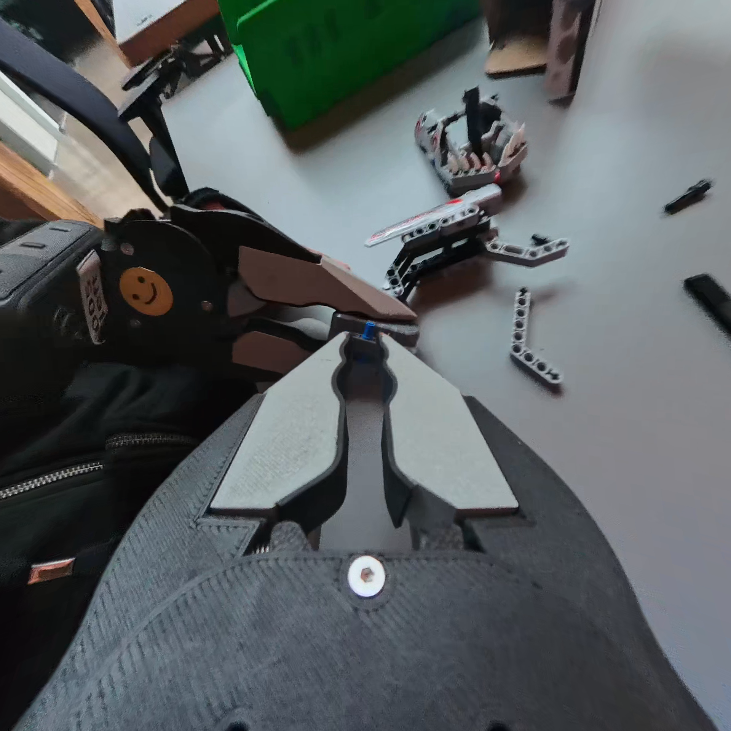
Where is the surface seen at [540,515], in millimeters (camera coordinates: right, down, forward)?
(36, 31, 63)

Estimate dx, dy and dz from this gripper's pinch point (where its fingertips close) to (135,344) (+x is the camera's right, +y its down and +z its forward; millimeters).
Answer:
(-128, 2, 19)

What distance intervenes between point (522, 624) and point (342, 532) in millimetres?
141

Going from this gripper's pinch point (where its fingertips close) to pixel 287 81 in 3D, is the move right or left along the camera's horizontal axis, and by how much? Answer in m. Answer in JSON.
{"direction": "left", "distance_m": 0.086}

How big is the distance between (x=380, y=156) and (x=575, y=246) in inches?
8.25

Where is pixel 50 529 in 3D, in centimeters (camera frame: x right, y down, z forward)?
(-17.6, 9.1, 17.1)

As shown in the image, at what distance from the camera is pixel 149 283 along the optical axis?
156 millimetres

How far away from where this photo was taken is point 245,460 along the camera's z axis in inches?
2.91

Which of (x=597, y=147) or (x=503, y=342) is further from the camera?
(x=597, y=147)

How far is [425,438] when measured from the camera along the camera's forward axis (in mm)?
81

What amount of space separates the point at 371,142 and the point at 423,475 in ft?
1.187

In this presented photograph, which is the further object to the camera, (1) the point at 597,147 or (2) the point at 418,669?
(1) the point at 597,147

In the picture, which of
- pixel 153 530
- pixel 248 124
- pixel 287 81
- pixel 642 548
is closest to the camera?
pixel 153 530

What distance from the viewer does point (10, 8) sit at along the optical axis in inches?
146.80

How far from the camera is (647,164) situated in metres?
0.207

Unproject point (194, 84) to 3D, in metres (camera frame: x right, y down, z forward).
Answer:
(-0.326, -0.537, 0.586)

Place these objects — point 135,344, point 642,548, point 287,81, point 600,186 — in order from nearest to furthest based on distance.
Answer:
point 642,548
point 135,344
point 600,186
point 287,81

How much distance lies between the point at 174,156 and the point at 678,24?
1143mm

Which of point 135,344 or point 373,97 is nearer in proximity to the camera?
point 135,344

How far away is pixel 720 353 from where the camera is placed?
0.490 feet

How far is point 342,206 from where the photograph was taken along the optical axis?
292mm

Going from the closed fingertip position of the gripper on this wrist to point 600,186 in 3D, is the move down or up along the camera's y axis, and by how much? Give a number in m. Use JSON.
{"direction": "up", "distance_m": 0.109}

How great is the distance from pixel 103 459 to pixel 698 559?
0.290 metres

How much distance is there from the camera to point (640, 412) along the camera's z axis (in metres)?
0.150

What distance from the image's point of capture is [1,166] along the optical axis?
25.39 inches

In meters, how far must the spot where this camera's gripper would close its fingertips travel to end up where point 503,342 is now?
0.091

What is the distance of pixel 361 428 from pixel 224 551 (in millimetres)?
138
